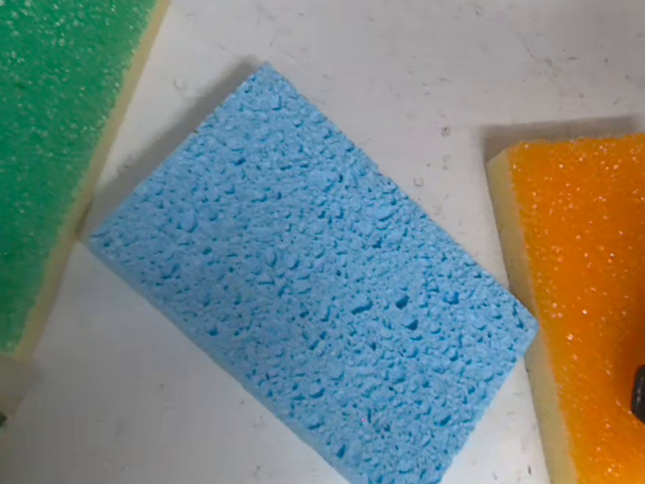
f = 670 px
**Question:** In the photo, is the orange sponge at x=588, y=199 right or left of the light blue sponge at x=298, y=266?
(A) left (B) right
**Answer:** (B) right

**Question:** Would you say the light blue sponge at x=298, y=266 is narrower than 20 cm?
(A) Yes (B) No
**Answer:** (A) Yes

